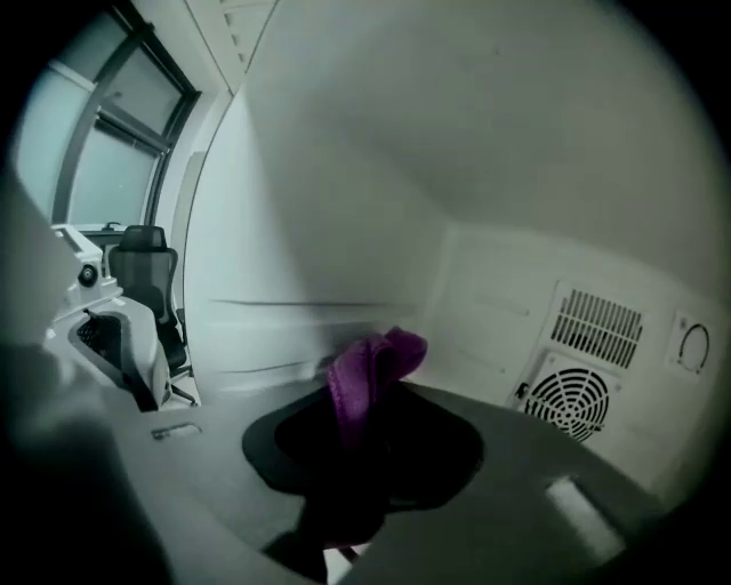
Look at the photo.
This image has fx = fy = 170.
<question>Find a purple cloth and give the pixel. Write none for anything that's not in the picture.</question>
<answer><371, 363></answer>
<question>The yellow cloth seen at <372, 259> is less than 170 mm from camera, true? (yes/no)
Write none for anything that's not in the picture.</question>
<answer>none</answer>
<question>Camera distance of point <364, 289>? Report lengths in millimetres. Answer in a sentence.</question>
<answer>Point <364, 289> is at a depth of 121 mm.</answer>
